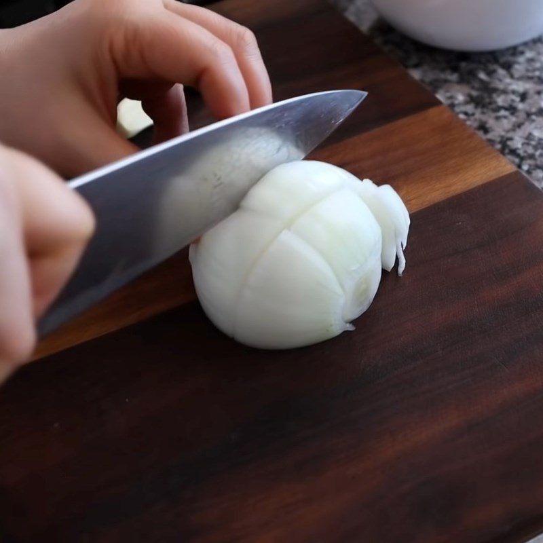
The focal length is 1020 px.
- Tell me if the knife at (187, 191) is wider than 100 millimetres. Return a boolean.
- false
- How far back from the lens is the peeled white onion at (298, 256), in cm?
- 44.7 centimetres
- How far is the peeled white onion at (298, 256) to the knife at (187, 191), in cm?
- 5.7 centimetres
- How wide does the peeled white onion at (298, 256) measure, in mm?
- 76 millimetres
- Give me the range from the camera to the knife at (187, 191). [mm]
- 433 millimetres
